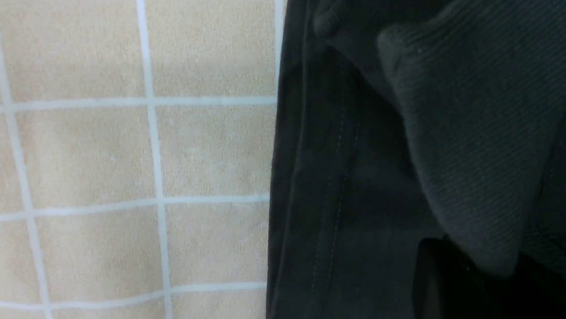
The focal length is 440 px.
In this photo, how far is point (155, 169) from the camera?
6.78 inches

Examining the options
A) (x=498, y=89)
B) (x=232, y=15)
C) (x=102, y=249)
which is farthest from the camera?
(x=102, y=249)

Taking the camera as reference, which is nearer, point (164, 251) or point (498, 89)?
point (498, 89)

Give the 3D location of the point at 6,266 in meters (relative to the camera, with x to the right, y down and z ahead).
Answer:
(-0.109, 0.042, 0.177)

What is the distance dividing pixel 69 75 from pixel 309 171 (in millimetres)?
92

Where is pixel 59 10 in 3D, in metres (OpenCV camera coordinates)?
(-0.075, -0.050, 0.152)

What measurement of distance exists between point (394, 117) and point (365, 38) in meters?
0.036

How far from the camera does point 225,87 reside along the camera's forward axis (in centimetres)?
16.4

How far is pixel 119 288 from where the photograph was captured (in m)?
0.185

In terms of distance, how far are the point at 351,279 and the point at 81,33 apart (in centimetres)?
13.9

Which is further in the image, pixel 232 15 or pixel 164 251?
pixel 164 251

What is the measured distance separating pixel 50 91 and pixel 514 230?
0.496ft

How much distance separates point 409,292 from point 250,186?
0.271 feet

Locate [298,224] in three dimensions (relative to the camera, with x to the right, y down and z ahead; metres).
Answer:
(0.006, 0.026, 0.177)

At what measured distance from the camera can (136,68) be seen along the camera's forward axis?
0.160 m

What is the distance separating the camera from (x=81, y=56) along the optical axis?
15.7cm

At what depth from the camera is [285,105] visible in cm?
16.2

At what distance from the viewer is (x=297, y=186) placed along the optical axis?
0.171 m

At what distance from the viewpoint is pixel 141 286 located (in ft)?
0.608

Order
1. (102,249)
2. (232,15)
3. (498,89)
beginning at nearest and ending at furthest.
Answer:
(498,89), (232,15), (102,249)

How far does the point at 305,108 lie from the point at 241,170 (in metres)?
0.036

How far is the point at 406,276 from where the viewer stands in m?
0.187

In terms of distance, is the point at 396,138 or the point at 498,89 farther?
the point at 396,138
